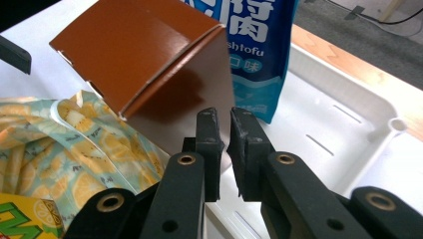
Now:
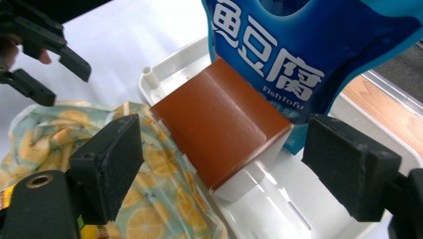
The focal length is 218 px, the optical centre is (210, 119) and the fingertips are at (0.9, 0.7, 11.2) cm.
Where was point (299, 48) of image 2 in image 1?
out of view
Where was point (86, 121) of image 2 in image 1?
[27, 113]
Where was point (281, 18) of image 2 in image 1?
out of view
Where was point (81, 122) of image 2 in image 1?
[24, 117]
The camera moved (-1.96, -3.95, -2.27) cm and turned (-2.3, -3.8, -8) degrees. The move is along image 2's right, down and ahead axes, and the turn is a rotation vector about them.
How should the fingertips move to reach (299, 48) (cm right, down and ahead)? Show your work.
Match in image 1: out of view, so can't triangulate
Depth by eye ≈ 14.3 cm
Right of the camera = (x − centre x) × depth ÷ focal length = (299 − 210) × 14.3 ÷ 218 = 5.8 cm
Down from the camera = (y − centre y) × depth ÷ focal length = (48 − 119) × 14.3 ÷ 218 = -4.7 cm
From the fingertips = (right, down, depth) − fingertips = (5.8, -4.7, 14.3) − (0.9, 0.7, 11.2) = (4.9, -5.4, 3.1) cm
Between the fingers? no
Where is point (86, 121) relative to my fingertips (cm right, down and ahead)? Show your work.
Match in image 1: (27, 113)
Lens distortion: small
With the camera's turn undone = (27, 113) rotated by (2.3, 3.8, 8) degrees = (53, 82)
Parallax in y = 82 − 121 = -39 px
Pixels from centre = 82 − 119 = -37 px
Depth = (focal length × move down − pixels from centre × move ahead) ÷ parallax = (218 × (-3.95) − (-37) × (-2.27)) ÷ (-39) = (-861.1 − 83.99) ÷ (-39) = -945.09 ÷ (-39) = 24.2 cm
Right of the camera ≈ -14.0 cm
Down from the camera ≈ 0.3 cm
From the fingertips = (right, down, depth) − fingertips = (-14.0, 0.3, 24.2) − (0.9, 0.7, 11.2) = (-14.9, -0.4, 13.0) cm
Between the fingers? no
